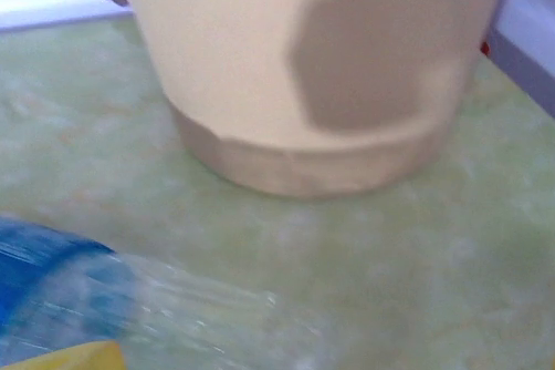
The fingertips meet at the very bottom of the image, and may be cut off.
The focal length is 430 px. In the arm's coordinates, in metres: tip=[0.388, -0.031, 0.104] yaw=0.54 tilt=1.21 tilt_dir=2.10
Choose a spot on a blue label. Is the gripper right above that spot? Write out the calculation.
Blue label: at (20, 264)
Going straight down, the gripper lands: below the picture
Gap right in the picture ≈ -0.107 m
Gap up in the picture ≈ 0.045 m
Picture right, in the arm's axes = (cos(yaw), sin(yaw)) = (cos(0.54), sin(0.54)) = (0.858, 0.514)
Picture up, in the arm's axes = (-sin(yaw), cos(yaw)) = (-0.514, 0.858)
Move = gap right × picture right + gap up × picture up = -0.107 × (0.858, 0.514) + 0.045 × (-0.514, 0.858) = (-0.115, -0.016) m
New position = tip + move = (0.388, -0.031) + (-0.115, -0.016) = (0.273, -0.047) m
Length of the move = √((-0.115)² + (-0.016)²) = 0.116 m
Lined up (within 0.02 m)? 0.116 ≥ 0.02, so no
